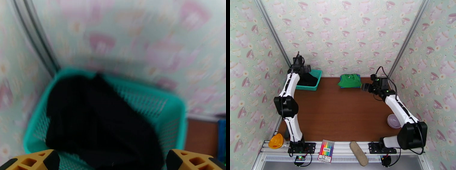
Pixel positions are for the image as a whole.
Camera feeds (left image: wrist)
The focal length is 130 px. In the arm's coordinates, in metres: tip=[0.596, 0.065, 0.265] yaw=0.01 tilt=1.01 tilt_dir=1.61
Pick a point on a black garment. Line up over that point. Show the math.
Black garment: at (98, 126)
Going straight down, the gripper lands at: (119, 159)
Error right in the picture ≈ -0.052 m
Error up in the picture ≈ 0.087 m
Picture right, in the arm's axes = (cos(yaw), sin(yaw)) = (cos(0.01), sin(0.01)) = (1.000, 0.010)
Picture up, in the arm's axes = (-sin(yaw), cos(yaw)) = (-0.010, 1.000)
Move = error right × picture right + error up × picture up = -0.052 × (1.000, 0.010) + 0.087 × (-0.010, 1.000) = (-0.053, 0.086) m
Goal = tip + move = (0.596, 0.065) + (-0.053, 0.086) = (0.543, 0.151) m
Length of the move = √((-0.053)² + 0.086²) = 0.101 m
Lined up already (within 0.02 m)? 0.101 ≥ 0.02, so no
